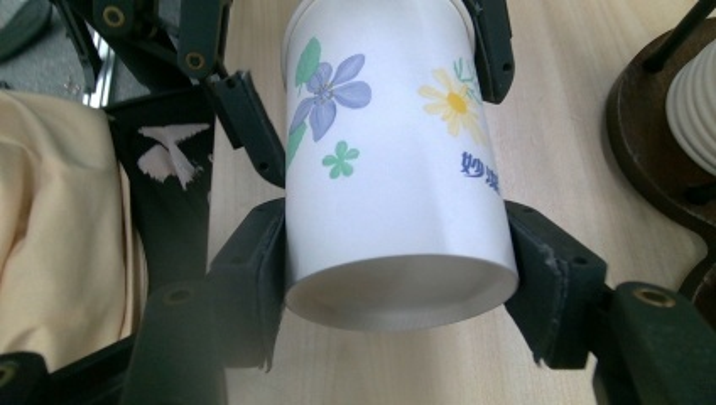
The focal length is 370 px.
**Question:** distance from the cup at column 389, row 169 to point column 649, row 196?
**Answer:** 15.6 cm

**Question:** How far is the cup at column 389, row 169 from where the picture was taken?
**Answer:** 6.4 cm

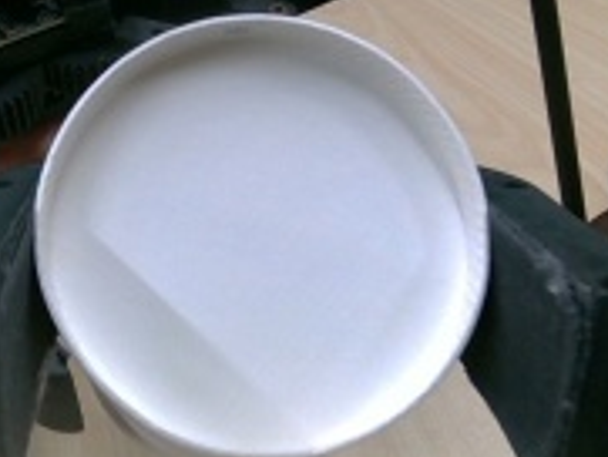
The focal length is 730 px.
**Question:** distance from point column 482, row 129 to the cup at column 263, row 240?
**Answer:** 28.3 cm

**Question:** How far is the cup at column 263, row 240 from where the picture was taken?
**Answer:** 8.5 cm

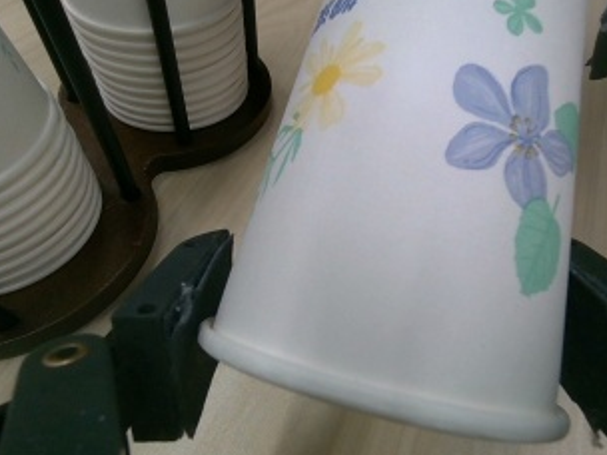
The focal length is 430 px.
**Question:** distance from the white paper cup at column 410, row 220 to point column 108, row 92?
**Answer:** 19.2 cm

**Question:** How far is the white paper cup at column 410, row 220 from where the picture was taken?
**Answer:** 5.3 cm

